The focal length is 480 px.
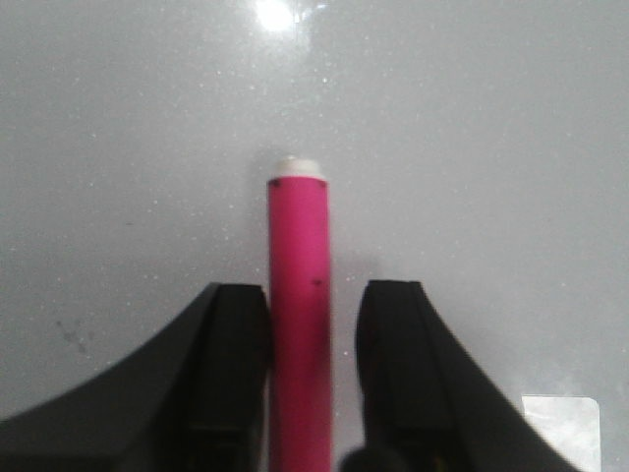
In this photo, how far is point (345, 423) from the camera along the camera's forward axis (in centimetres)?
12.2

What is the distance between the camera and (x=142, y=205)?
0.127m

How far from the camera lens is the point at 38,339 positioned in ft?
0.409

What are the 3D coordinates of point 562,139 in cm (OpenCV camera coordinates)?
(6.5, -2.0, 12.8)

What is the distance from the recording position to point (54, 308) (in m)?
0.125

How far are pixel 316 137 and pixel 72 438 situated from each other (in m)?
0.088

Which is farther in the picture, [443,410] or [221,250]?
[221,250]

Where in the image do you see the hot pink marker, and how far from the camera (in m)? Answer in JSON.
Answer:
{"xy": [297, 296], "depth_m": 0.107}

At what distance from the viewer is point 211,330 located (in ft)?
0.311

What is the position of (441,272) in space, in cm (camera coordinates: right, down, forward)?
(3.3, 1.5, 12.5)

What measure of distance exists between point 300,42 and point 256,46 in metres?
0.012

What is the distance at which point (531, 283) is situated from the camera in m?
0.125

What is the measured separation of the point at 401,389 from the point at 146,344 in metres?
0.044

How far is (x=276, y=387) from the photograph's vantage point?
10.7 cm

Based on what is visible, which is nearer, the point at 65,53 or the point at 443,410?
the point at 443,410

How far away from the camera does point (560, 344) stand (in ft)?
0.404

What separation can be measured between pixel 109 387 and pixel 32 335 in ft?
0.216

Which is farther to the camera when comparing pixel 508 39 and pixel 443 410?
pixel 508 39
